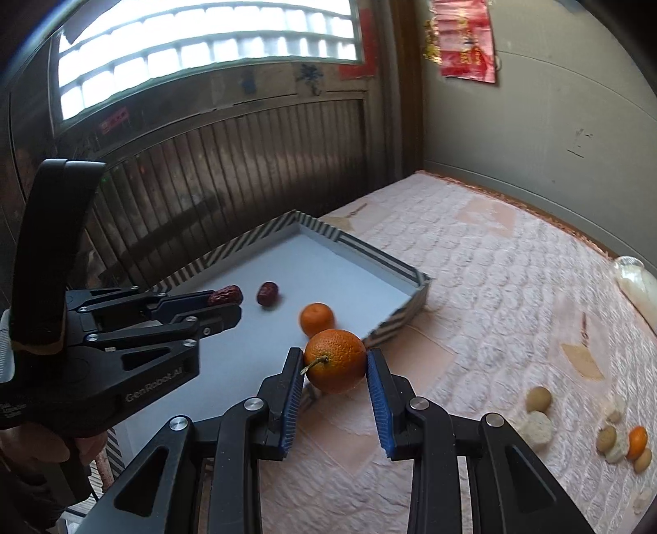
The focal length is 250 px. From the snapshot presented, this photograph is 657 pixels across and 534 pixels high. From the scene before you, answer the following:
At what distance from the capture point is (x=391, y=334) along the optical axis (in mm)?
213

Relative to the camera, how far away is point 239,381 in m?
0.200

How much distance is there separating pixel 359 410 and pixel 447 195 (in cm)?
43.9

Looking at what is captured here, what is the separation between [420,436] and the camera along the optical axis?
6.6 cm

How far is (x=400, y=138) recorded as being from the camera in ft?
1.967

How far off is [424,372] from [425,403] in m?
0.127

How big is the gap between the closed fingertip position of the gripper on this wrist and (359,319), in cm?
11.2

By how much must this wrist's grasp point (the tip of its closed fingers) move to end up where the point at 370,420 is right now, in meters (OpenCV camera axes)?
(0.029, 0.058, 0.039)

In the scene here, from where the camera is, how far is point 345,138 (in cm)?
51.4

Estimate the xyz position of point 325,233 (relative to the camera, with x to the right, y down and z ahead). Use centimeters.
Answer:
(-0.6, -7.4, 31.6)

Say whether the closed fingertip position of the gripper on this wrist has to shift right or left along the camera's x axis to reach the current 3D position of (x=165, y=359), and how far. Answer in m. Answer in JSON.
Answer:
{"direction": "left", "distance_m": 0.073}

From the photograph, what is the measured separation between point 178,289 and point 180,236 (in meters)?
0.125

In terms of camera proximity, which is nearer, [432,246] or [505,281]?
[505,281]

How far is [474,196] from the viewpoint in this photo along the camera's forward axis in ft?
1.410

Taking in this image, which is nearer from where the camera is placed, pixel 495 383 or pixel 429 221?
pixel 495 383

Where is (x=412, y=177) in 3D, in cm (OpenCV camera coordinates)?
(19.3, -26.6, 52.4)

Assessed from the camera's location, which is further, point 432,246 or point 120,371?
point 432,246

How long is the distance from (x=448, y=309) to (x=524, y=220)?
12.35 inches

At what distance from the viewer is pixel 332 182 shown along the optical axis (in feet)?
1.799

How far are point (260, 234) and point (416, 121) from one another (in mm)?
608

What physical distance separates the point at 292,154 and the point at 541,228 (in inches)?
19.69

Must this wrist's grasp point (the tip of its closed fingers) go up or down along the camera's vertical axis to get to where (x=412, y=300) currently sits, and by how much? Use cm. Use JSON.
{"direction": "up", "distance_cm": 2.9}

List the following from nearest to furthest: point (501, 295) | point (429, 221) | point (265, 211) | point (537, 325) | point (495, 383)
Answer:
point (495, 383) < point (537, 325) < point (501, 295) < point (429, 221) < point (265, 211)

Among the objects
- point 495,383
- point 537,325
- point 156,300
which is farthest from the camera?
point 537,325

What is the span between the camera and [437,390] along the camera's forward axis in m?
0.177

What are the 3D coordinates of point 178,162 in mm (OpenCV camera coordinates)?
(-230, -196, 296)

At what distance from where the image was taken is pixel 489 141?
502mm
